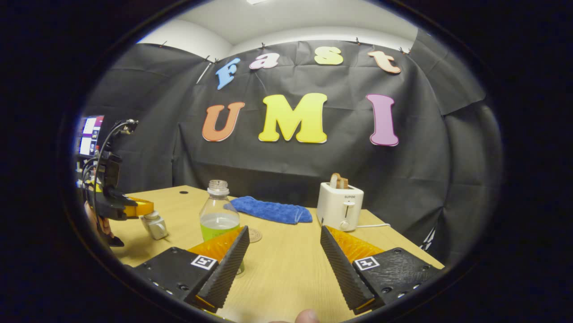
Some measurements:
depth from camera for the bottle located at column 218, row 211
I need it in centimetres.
17.5 cm
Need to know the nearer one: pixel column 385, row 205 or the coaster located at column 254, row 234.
The coaster located at column 254, row 234
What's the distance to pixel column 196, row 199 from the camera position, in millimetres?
604 mm
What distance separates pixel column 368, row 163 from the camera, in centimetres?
58.0 cm
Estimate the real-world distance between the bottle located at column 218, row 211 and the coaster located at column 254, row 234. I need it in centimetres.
26.9 cm
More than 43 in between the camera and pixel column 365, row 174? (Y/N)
N
